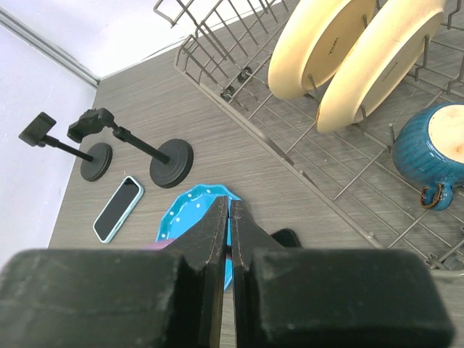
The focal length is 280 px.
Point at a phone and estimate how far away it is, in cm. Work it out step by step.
Location: (127, 195)
Edge pixels: (98, 237), (137, 181)
Apparent size = √((137 - 98)² + (237 - 181)²) = 68 px
Actual size ≈ 15.2 cm
Depth = focal length · actual size / apparent size = 280 · 15.2 / 68 = 62.6 cm
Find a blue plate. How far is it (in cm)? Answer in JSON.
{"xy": [191, 206], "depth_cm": 53.7}
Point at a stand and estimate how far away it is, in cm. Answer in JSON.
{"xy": [97, 159], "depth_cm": 74.8}
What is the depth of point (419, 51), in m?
0.33
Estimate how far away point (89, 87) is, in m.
0.99
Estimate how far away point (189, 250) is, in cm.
8.2
